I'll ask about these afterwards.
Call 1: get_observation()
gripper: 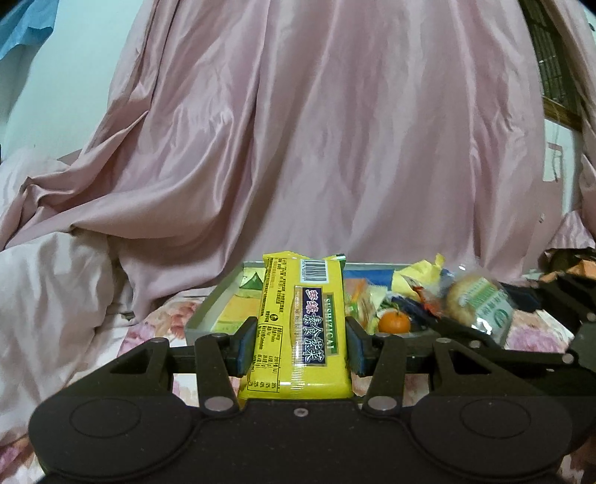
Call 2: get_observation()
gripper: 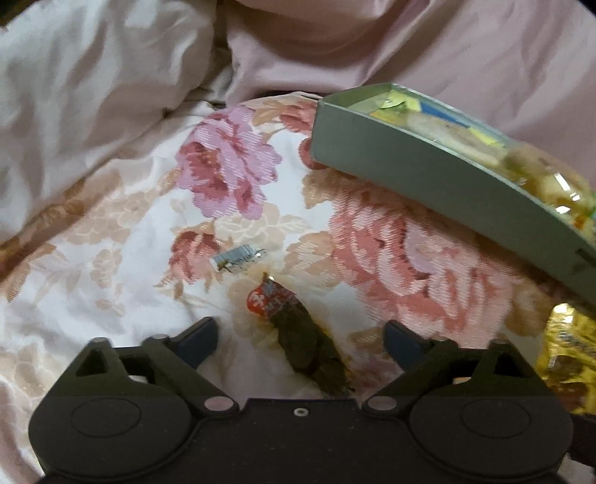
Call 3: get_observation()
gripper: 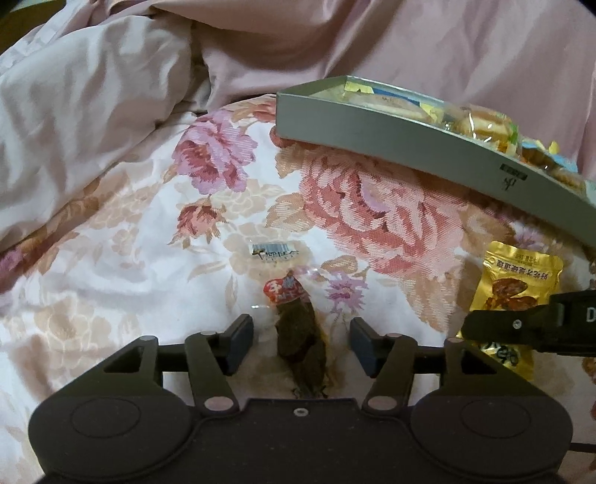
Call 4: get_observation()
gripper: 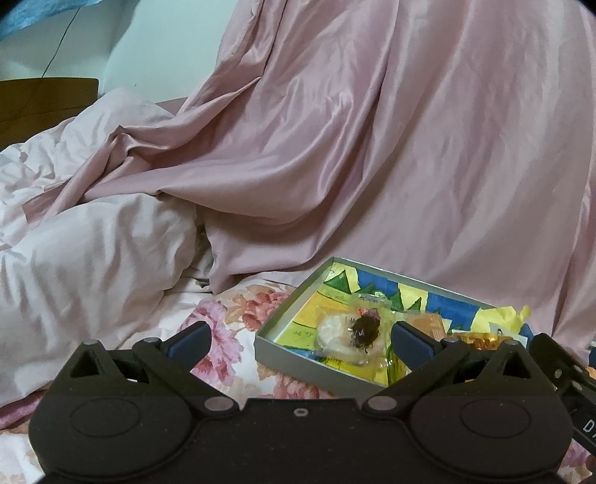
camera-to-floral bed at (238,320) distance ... 32.8 cm.
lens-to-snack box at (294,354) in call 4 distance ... 23.8 cm.
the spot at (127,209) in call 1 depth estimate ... 32.0 cm.
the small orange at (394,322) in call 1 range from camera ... 27.7 cm.
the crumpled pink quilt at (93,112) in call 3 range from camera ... 18.1 cm.
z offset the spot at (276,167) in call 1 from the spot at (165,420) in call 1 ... 51.7 cm.
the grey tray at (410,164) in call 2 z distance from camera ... 12.7 cm.
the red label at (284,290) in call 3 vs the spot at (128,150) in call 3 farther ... The spot at (128,150) in call 3.
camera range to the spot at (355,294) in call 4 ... 42.4 cm.
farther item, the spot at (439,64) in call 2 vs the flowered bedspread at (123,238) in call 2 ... The spot at (439,64) in call 2.
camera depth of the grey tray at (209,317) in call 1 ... 31.3 cm.
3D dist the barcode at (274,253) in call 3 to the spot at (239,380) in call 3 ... 9.6 cm.
